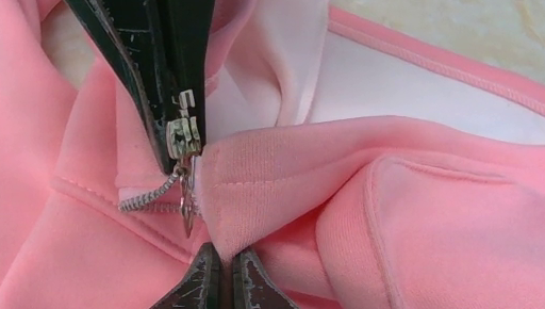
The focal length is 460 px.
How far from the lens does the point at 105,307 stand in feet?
0.573

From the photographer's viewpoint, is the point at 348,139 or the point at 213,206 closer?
the point at 213,206

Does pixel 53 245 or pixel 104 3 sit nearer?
pixel 104 3

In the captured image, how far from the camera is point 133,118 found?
16.3 cm

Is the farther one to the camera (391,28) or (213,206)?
(391,28)

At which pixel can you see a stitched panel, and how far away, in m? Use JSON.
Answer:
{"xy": [492, 242], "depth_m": 0.153}

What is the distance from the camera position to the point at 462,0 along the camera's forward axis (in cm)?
36.5

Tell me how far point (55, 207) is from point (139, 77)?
8.5cm

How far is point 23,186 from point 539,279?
202 mm

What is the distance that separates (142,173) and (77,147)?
48 millimetres

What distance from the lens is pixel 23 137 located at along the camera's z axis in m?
0.210

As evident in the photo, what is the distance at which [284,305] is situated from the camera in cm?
9.7

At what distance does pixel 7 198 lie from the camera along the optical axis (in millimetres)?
196

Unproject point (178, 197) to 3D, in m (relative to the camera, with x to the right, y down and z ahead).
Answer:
(-0.031, 0.014, 0.151)

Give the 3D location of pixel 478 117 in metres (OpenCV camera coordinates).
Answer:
(0.130, -0.023, 0.303)

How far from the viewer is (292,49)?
0.277 m

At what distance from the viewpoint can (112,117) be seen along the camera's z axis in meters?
0.195

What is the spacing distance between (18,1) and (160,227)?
0.149m
